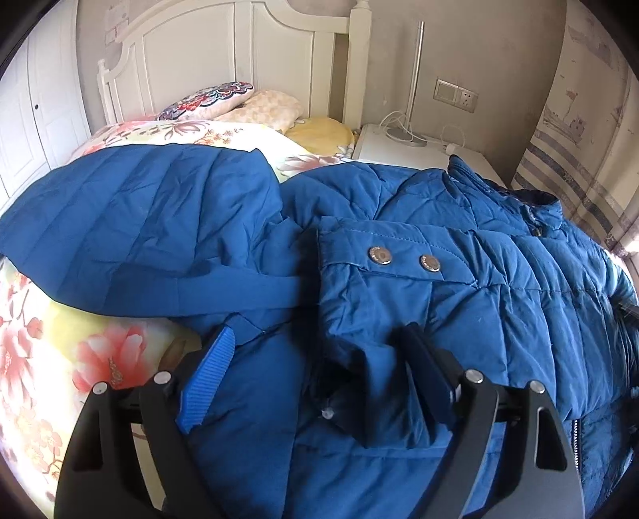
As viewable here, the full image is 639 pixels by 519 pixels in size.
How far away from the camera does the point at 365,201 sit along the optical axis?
0.20 m

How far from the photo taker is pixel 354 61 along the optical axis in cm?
62.9

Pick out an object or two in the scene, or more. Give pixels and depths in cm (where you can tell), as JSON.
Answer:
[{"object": "large blue padded jacket", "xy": [479, 256], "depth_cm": 12.9}, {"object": "hood", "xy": [136, 224], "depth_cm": 14.1}, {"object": "white nightstand", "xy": [399, 148], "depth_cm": 68.3}, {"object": "white headboard", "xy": [224, 48]}, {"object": "floral sheet", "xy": [48, 359]}]

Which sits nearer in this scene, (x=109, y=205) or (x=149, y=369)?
(x=149, y=369)

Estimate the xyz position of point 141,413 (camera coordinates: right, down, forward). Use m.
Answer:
(-0.053, 0.045, 0.049)

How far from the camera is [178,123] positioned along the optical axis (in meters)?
0.27

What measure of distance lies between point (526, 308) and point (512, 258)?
0.04 m

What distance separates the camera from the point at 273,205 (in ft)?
0.56

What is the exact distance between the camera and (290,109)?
726 mm

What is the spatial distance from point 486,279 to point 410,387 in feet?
0.27

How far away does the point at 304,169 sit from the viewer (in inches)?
10.79

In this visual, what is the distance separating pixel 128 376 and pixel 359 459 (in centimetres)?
14.6

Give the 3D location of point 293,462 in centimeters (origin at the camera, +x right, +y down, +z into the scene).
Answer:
(-1.1, 8.9, 8.3)

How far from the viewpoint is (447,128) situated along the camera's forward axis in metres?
0.76

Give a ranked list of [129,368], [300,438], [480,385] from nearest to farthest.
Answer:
1. [480,385]
2. [300,438]
3. [129,368]

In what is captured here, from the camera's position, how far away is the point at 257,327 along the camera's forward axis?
11.9cm

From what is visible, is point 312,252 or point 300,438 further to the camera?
point 312,252

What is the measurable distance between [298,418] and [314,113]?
3.171ft
